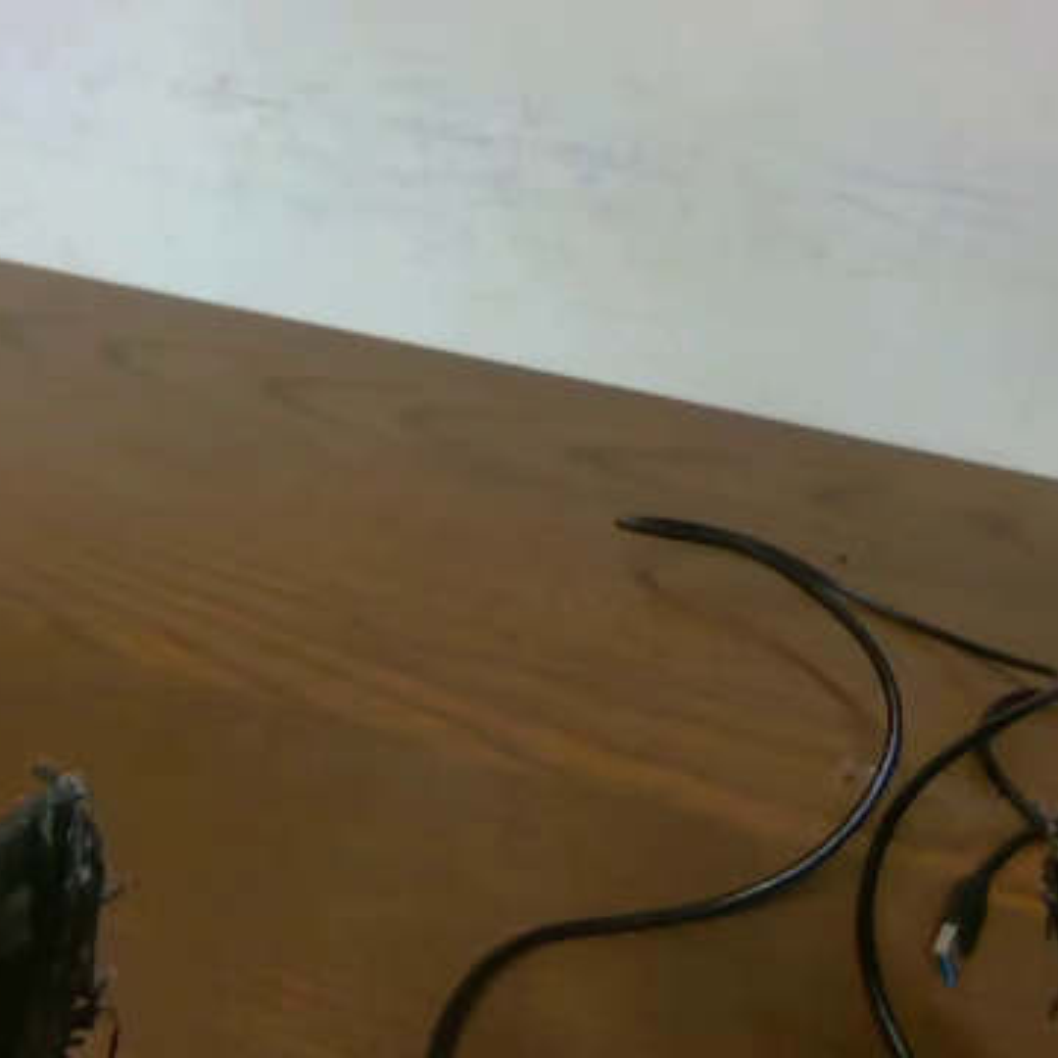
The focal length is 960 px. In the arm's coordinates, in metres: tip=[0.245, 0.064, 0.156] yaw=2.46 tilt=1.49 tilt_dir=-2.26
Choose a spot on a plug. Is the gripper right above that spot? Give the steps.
Plug: at (953, 947)
Going straight down, the gripper lands: below the image
Error right in the image ≈ 0.134 m
Error up in the image ≈ 0.122 m
Image right, in the arm's axes = (cos(yaw), sin(yaw)) = (cos(2.46), sin(2.46)) = (-0.777, 0.630)
Image up, in the arm's axes = (-sin(yaw), cos(yaw)) = (-0.630, -0.777)
Move = error right × image right + error up × image up = 0.134 × (-0.777, 0.630) + 0.122 × (-0.630, -0.777) = (-0.181, -0.010) m
New position = tip + move = (0.245, 0.064) + (-0.181, -0.010) = (0.064, 0.054) m
Length of the move = √((-0.181)² + (-0.010)²) = 0.181 m
Lined up (within 0.02 m)? 0.181 ≥ 0.02, so no
